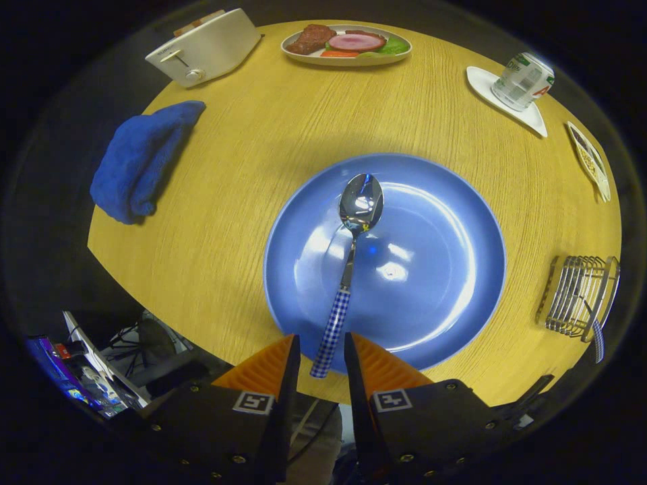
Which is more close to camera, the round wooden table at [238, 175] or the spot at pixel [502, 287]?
The spot at pixel [502, 287].
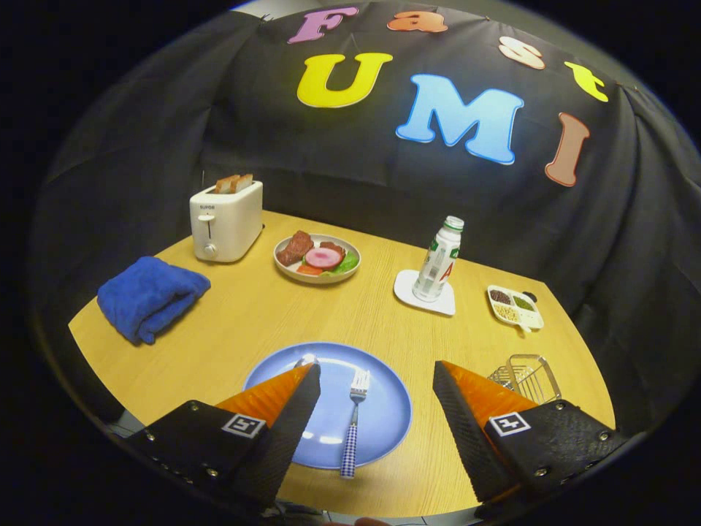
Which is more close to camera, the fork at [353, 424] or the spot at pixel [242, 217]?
The fork at [353, 424].
